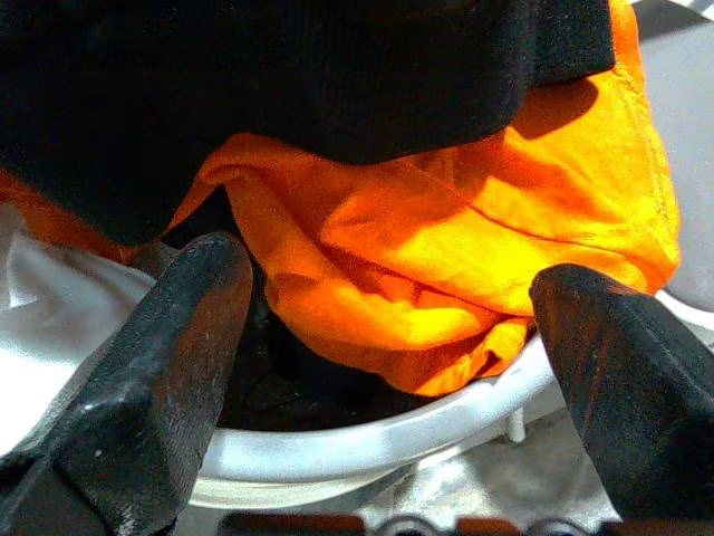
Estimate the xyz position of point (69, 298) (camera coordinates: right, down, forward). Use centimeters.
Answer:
(-9.0, 1.1, 14.3)

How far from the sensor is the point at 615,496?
0.075 metres

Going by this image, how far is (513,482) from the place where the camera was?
67.1cm

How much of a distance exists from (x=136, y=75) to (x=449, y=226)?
103 millimetres

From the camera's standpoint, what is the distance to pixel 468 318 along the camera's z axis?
15.9 centimetres

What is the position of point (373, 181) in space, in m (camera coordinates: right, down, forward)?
(0.005, -0.027, 0.147)

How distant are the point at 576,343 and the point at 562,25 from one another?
16.0 cm

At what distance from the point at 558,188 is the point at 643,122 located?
0.261 ft

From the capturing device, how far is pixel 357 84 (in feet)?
0.370

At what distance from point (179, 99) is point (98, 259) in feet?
0.272

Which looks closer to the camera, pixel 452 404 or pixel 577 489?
pixel 452 404

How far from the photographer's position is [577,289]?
0.086m

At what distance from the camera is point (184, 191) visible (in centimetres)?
13.9

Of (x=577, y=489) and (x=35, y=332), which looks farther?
(x=577, y=489)

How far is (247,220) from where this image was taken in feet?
0.464

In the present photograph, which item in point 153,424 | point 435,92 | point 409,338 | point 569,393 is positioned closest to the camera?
point 153,424

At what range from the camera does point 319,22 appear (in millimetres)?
98

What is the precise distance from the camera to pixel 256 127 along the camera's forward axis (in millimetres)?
131

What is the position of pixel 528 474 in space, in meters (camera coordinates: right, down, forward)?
(0.255, 0.310, 0.677)

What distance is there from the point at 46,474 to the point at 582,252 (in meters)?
0.170

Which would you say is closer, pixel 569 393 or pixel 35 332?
pixel 569 393

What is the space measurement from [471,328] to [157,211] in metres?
0.110

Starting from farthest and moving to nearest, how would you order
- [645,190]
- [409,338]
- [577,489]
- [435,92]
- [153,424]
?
[577,489]
[645,190]
[409,338]
[435,92]
[153,424]
